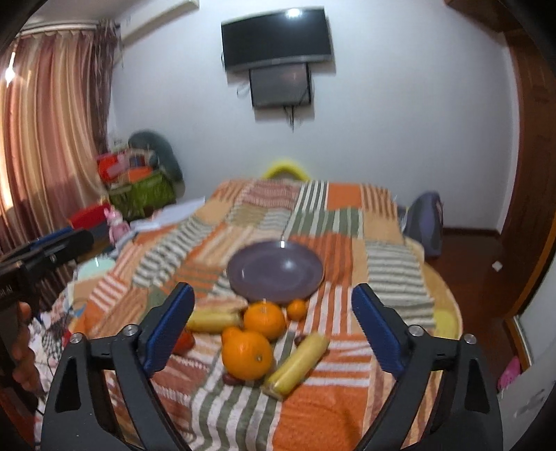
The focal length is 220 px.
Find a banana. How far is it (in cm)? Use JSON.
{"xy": [299, 361], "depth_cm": 23.4}
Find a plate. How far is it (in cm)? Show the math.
Position in the image: (275, 271)
Endpoints: (226, 268), (323, 276)
Size in pixels = sqrt((323 - 226)^2 + (276 - 268)^2) = 97 px
Real size ≈ 19.1 cm
Distance from the camera = focal length * real size / size in pixels = 220 * 19.1 / 97 = 43.3 cm
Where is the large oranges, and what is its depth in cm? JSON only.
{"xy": [247, 354], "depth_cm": 22.1}
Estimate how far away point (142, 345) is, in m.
0.06
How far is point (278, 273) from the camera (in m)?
0.43
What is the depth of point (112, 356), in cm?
5.2
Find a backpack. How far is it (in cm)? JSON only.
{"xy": [424, 222], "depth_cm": 116.6}
